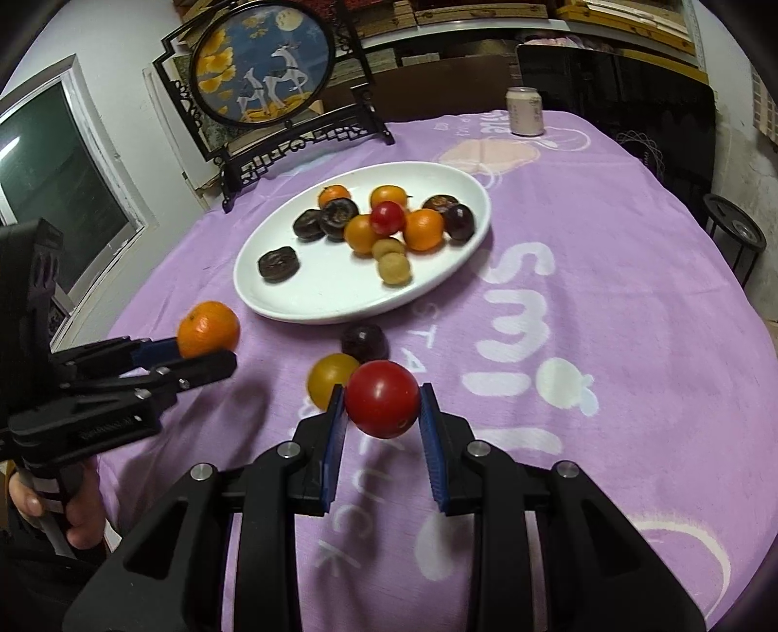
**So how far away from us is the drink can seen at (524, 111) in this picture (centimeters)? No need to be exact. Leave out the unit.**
38

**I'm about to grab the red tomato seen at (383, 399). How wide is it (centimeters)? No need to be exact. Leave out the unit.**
3

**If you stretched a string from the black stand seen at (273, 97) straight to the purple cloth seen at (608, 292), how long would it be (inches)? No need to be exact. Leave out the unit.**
26

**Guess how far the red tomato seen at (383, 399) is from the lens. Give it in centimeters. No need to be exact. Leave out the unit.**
11

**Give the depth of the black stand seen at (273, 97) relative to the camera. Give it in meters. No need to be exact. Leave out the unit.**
0.46

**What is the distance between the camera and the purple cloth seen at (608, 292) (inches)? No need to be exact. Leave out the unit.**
7

